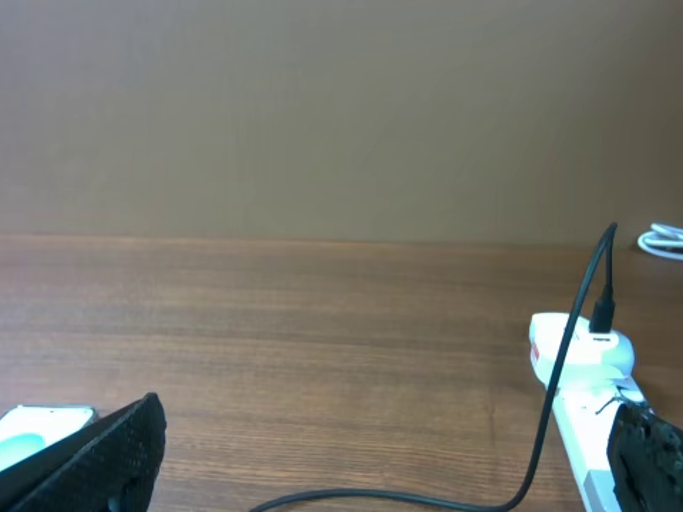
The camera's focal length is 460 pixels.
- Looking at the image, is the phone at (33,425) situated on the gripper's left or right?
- To bring the tool in line with the phone at (33,425), nudge it left.
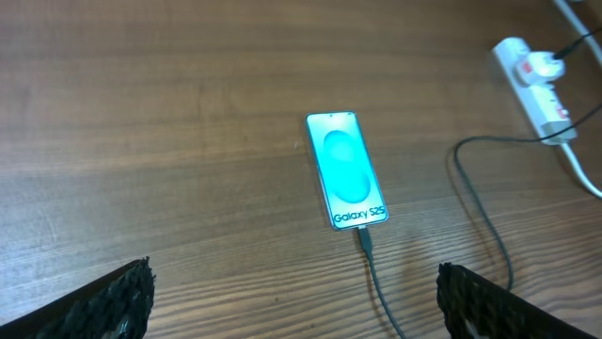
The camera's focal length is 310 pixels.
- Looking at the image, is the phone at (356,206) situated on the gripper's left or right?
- To bring the tool in line with the phone at (356,206), nudge it right.
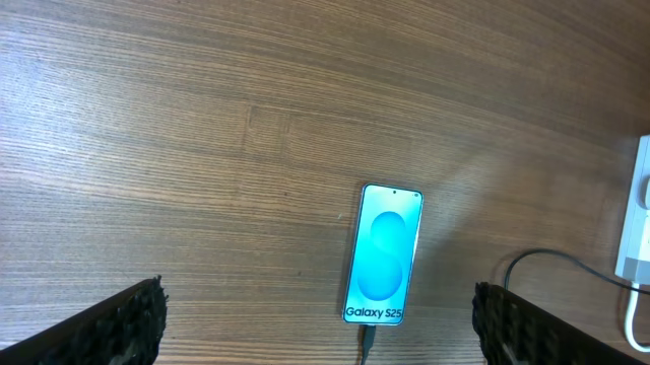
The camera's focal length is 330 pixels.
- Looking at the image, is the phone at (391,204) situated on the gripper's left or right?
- To bring the tool in line with the phone at (391,204), nudge it right.
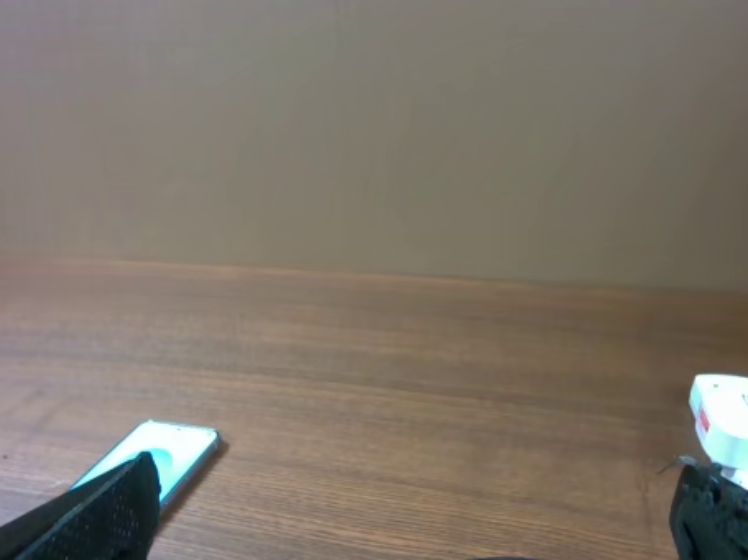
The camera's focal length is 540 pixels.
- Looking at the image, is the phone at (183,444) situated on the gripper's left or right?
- To bring the tool in line with the phone at (183,444), nudge it left.
